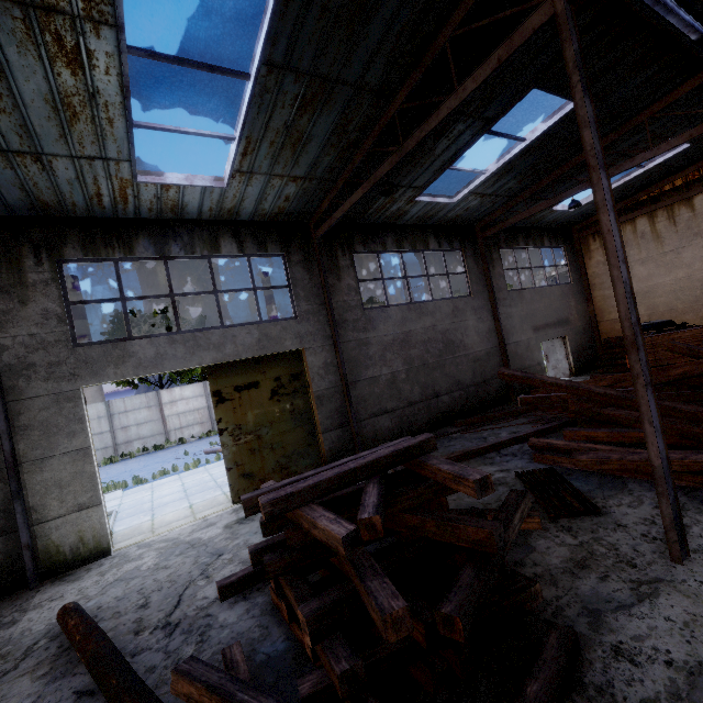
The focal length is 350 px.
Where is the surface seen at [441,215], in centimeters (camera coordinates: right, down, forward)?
(346, -525, 1359)

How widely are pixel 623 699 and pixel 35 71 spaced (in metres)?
10.1

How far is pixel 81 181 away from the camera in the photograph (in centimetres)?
736

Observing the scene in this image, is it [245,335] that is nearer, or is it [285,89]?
[285,89]

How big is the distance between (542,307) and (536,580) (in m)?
15.6

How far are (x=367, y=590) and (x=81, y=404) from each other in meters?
7.96

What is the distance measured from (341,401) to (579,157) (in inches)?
443

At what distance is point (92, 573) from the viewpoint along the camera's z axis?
7277 mm

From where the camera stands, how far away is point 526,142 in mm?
10141

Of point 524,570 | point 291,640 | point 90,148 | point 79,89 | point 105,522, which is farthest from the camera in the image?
point 105,522

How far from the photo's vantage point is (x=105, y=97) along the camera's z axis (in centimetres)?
573

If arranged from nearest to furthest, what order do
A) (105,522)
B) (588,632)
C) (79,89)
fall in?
(588,632), (79,89), (105,522)

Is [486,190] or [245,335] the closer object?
[245,335]

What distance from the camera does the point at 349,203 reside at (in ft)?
30.5

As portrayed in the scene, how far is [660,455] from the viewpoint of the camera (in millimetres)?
4418

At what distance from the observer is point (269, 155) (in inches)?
315

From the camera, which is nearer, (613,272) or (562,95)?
(613,272)

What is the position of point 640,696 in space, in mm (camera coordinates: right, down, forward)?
(2482, 2962, 3014)

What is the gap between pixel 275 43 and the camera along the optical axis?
5.57 m

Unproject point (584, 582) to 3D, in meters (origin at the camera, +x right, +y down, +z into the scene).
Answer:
(2.92, 2.89, 4.39)

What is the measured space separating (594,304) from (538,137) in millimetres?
12728

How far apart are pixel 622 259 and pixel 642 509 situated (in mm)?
4095

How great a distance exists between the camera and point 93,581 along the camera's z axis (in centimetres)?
695
